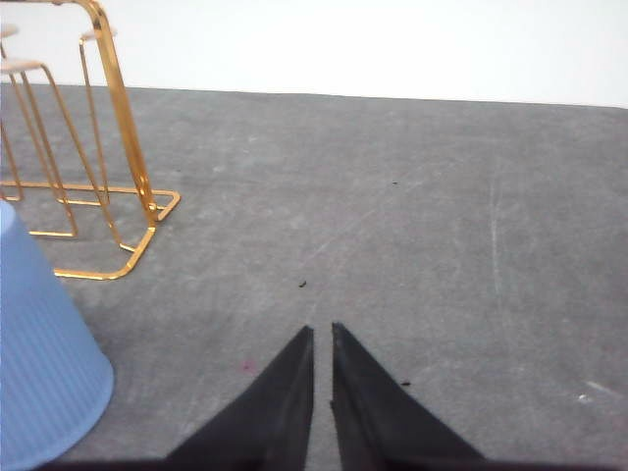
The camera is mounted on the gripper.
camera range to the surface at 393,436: 7 cm.
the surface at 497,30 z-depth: 62 cm.
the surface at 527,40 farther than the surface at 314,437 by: 40 cm.
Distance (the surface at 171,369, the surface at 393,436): 21 cm.
